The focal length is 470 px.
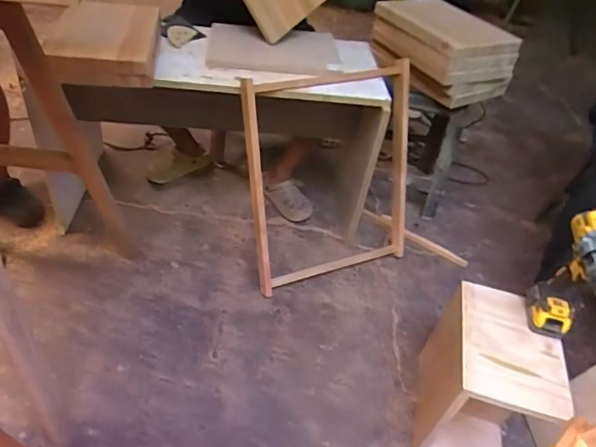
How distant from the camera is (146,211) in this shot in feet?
4.993

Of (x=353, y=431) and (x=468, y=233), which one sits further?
(x=468, y=233)

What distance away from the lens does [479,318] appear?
1.000 m

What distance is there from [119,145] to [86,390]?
3.360 ft

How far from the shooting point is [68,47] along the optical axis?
3.367 ft

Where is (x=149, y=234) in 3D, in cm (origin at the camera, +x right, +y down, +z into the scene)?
(-48.9, 3.5, 149.0)

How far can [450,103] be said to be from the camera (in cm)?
133.6

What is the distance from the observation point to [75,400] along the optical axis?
1006 millimetres

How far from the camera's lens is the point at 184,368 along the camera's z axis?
1135mm

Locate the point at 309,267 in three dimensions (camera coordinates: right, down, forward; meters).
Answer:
(0.030, 0.132, 1.389)

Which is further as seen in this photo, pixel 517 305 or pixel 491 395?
pixel 517 305

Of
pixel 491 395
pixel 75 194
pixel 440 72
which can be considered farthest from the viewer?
pixel 75 194

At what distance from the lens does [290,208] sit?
1539mm

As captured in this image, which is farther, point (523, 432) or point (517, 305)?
point (523, 432)

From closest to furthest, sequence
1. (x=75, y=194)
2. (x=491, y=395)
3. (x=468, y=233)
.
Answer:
(x=491, y=395) < (x=75, y=194) < (x=468, y=233)

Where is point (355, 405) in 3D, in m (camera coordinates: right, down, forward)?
(0.136, 0.442, 1.128)

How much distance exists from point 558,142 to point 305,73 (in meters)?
1.232

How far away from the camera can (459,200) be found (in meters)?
1.760

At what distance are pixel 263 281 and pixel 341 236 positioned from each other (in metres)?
0.346

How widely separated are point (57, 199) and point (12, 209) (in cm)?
16.8

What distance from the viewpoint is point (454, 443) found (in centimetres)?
109.8

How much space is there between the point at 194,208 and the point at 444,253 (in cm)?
82.7

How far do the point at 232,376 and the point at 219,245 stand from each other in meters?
0.459
